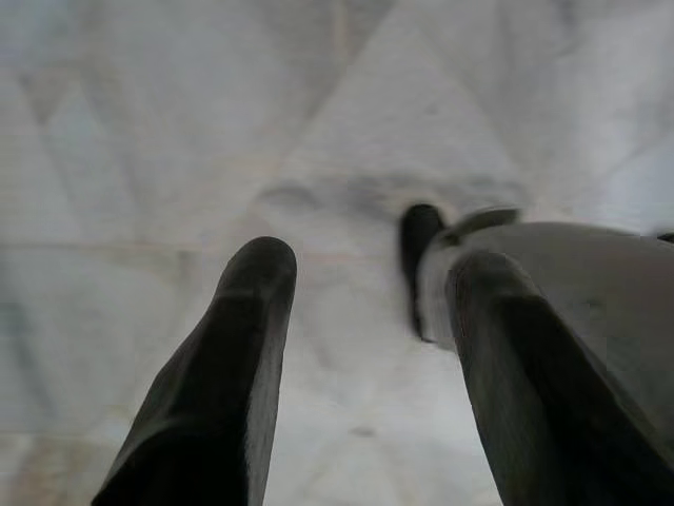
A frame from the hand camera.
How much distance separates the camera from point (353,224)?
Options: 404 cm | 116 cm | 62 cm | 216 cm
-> 62 cm
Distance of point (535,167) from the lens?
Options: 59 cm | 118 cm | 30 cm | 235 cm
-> 59 cm
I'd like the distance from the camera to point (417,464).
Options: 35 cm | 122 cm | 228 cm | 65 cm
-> 65 cm
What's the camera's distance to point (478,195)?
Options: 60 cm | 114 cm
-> 60 cm
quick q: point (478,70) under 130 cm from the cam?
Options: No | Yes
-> Yes
